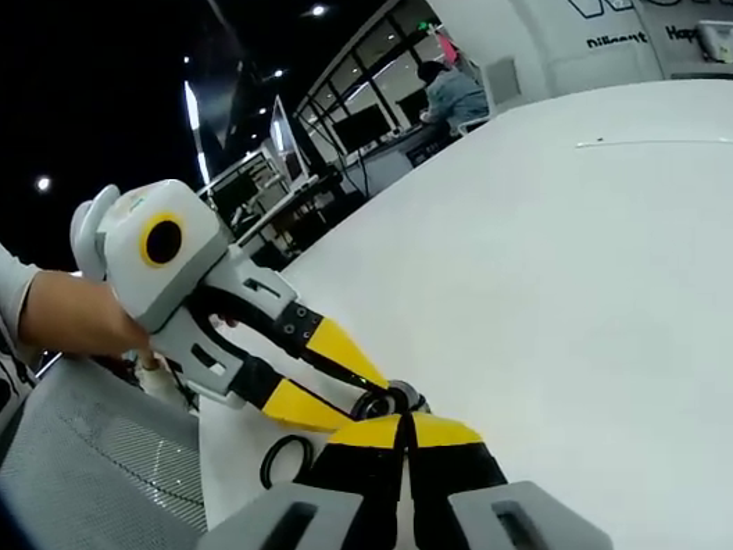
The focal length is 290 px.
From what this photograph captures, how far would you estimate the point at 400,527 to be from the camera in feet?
0.300

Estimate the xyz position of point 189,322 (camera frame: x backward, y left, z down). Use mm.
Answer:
(-146, 103, 27)

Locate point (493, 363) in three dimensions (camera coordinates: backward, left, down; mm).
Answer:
(-140, -67, 47)

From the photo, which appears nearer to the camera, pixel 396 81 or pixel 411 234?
pixel 411 234

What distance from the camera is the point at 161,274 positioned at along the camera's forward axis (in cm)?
12.7

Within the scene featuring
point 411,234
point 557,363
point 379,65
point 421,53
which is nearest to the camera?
point 557,363

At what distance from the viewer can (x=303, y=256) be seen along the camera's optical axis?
58.5 cm

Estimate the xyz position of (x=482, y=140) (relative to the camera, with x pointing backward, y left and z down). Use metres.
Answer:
(-0.600, -0.266, -0.317)

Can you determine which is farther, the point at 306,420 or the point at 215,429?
the point at 215,429

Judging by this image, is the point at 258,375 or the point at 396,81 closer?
the point at 258,375

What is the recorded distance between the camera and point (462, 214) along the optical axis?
322mm

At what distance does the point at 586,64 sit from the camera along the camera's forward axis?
0.649 m

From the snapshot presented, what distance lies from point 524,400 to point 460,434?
0.169ft

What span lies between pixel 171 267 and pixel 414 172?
2.039 feet

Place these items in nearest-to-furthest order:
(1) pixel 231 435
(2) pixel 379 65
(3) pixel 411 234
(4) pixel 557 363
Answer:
(4) pixel 557 363, (1) pixel 231 435, (3) pixel 411 234, (2) pixel 379 65

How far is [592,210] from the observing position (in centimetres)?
18.6

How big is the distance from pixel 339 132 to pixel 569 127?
84.68 inches

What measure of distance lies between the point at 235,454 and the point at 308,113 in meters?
4.876

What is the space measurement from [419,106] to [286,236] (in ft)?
6.929

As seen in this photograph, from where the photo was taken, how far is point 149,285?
12.2 centimetres

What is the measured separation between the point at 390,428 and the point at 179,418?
0.336 metres

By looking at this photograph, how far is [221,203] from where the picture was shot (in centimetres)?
295.3

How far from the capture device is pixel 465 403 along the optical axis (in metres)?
0.131
